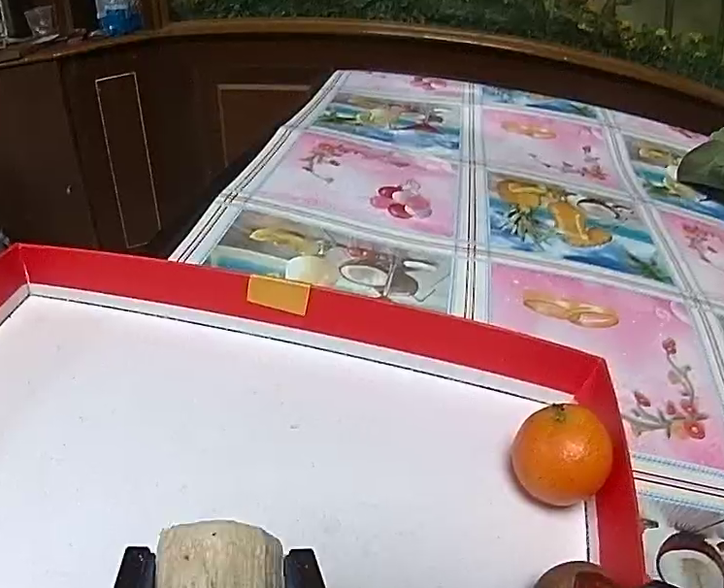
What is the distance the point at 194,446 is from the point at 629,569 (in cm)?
14.7

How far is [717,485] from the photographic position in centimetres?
21.2

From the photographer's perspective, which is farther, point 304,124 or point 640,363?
point 304,124

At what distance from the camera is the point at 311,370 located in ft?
0.759

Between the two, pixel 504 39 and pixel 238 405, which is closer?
pixel 238 405

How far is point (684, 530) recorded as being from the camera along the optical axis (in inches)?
7.56

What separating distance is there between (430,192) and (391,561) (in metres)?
0.288

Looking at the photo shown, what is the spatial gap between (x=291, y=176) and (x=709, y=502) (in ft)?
1.024

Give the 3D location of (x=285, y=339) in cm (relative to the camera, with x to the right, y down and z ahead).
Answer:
(-3.1, 1.8, 24.3)

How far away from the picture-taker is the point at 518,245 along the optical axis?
35.9 cm

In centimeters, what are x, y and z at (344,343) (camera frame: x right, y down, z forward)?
(-0.7, 2.0, 24.2)

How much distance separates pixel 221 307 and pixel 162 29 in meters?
1.289

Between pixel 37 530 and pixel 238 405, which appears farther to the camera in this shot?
pixel 238 405

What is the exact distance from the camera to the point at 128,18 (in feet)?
4.122

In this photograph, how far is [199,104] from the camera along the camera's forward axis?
1.388m

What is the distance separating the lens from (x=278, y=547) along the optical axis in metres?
0.109

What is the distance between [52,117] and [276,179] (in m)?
1.162

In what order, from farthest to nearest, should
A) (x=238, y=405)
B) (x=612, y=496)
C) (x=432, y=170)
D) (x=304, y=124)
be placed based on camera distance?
(x=304, y=124), (x=432, y=170), (x=238, y=405), (x=612, y=496)

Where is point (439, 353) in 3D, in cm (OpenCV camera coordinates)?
(3.1, 2.3, 23.8)

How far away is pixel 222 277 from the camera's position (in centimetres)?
23.7

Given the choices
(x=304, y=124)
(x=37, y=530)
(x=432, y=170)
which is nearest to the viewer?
(x=37, y=530)

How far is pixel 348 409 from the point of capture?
217 millimetres

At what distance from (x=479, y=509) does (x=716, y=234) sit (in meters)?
0.370
